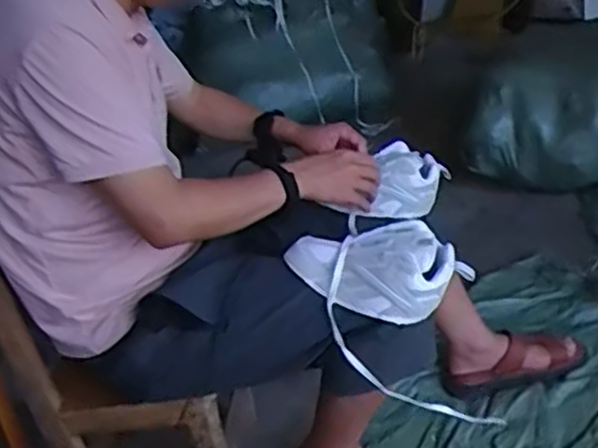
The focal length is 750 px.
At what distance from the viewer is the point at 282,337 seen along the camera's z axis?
132.0 centimetres

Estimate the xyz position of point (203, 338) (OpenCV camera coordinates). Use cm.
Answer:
(-17.8, 21.2, 140.5)

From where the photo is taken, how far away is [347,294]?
1.204 m

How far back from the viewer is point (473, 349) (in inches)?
69.09

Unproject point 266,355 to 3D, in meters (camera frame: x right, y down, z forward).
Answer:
(-0.060, 0.240, 1.377)

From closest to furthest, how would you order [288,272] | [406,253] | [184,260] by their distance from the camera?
[406,253] → [288,272] → [184,260]

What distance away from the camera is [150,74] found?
6.967 feet

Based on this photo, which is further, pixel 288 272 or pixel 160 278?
pixel 160 278

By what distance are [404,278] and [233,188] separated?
39.4cm

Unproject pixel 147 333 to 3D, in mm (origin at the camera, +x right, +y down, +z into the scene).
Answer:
(-289, 209, 1443)

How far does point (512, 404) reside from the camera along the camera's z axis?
1682mm

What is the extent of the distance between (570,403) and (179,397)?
0.837 metres

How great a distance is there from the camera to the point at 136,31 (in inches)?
73.36

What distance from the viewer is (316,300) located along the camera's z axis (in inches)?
49.83

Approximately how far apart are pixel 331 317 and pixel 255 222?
315 mm

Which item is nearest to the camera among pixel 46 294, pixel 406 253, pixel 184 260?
pixel 406 253

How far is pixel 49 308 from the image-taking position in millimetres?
1453

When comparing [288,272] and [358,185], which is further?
[358,185]

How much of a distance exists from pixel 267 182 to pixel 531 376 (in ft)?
2.645

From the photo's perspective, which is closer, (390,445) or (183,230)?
(183,230)

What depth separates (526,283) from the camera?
7.673 feet

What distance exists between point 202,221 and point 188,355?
0.847 feet

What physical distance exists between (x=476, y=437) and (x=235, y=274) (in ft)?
2.083
